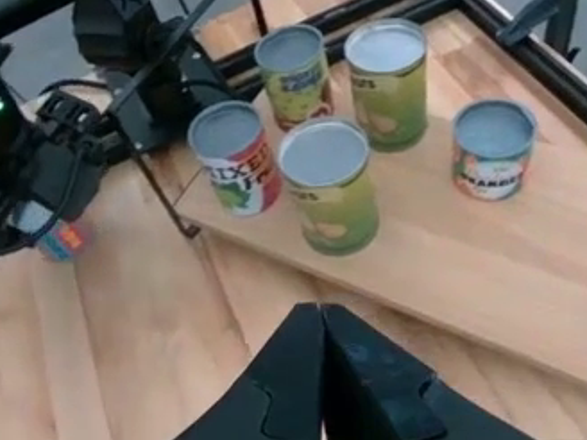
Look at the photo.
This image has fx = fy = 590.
**Question:** After a quarter turn to the left, which edge would the bluish-topped can at (494, 124) be closer to, the bottom or top?
**Answer:** Top

**Question:** Cutting the print down the middle and keeping only the left piece, would you still have most of the bluish-topped can at (494, 124)?
**Answer:** No

